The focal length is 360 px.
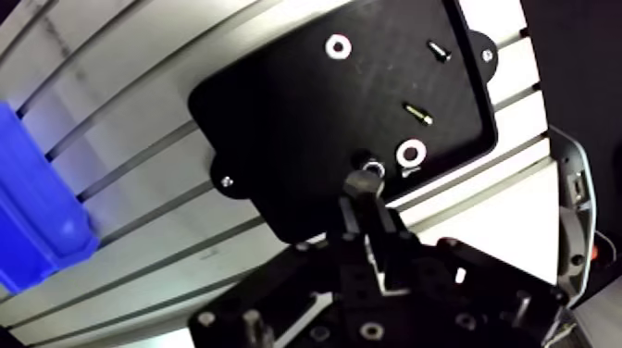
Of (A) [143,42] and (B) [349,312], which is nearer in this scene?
(B) [349,312]

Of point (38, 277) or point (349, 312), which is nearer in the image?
point (349, 312)

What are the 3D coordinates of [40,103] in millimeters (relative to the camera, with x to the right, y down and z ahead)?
(-219, -63, 239)

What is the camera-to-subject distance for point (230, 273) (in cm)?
33.4

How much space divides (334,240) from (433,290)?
0.050 metres

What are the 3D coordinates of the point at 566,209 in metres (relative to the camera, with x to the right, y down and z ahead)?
(0.297, 0.035, 0.308)

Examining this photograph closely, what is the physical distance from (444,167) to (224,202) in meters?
0.183

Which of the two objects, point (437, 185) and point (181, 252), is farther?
point (181, 252)

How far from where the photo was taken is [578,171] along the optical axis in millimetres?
273

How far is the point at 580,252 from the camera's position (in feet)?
1.029

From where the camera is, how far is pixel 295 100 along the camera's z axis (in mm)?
249

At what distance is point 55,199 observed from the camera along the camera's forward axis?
0.260 m

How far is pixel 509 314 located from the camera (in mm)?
97

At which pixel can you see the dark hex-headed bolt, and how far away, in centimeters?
(362, 182), 17.5 centimeters

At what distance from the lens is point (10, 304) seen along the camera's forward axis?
374mm

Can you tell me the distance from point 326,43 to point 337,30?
12 millimetres

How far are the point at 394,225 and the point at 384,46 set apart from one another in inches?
5.44

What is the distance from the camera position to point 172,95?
0.246 metres
